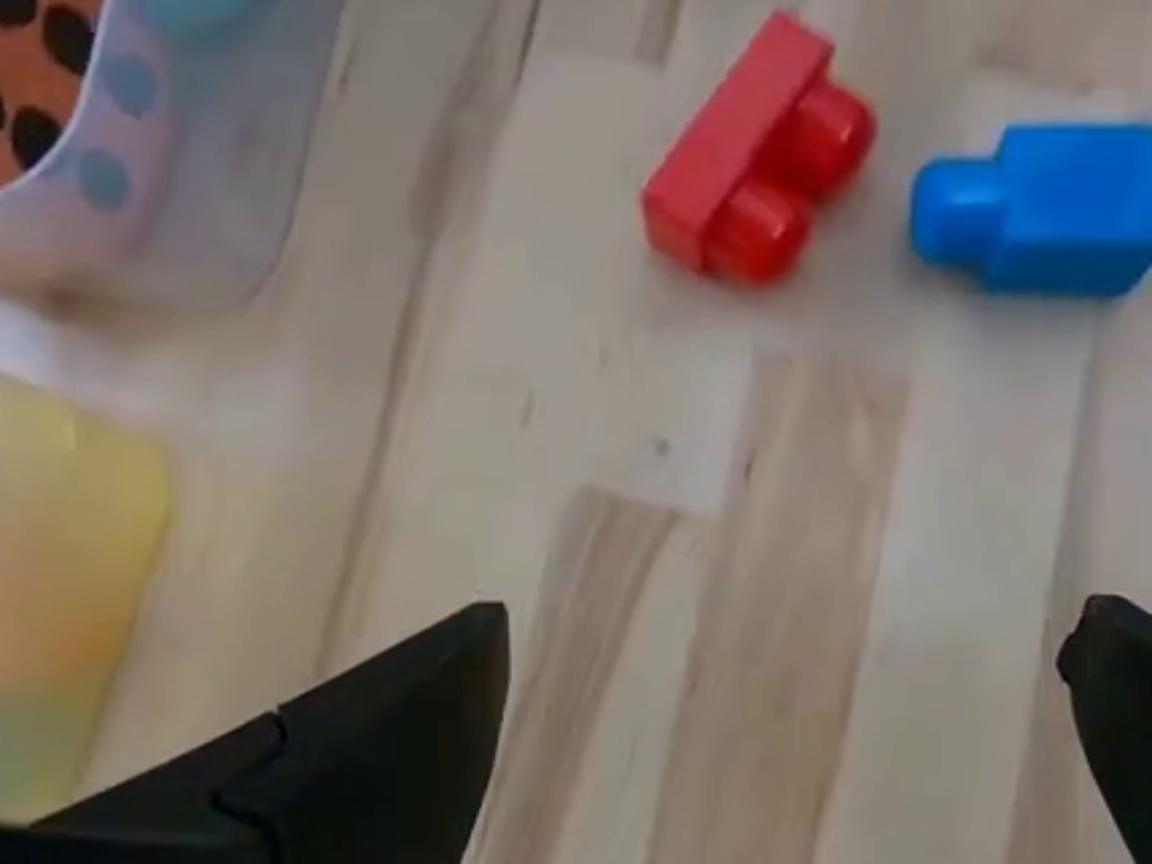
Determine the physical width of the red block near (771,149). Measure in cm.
4.0cm.
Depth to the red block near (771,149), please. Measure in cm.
22.3cm.
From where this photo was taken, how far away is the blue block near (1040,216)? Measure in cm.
20.5cm.
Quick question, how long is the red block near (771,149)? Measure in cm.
6.1cm.
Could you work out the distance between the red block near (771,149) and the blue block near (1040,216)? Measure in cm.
6.9cm.
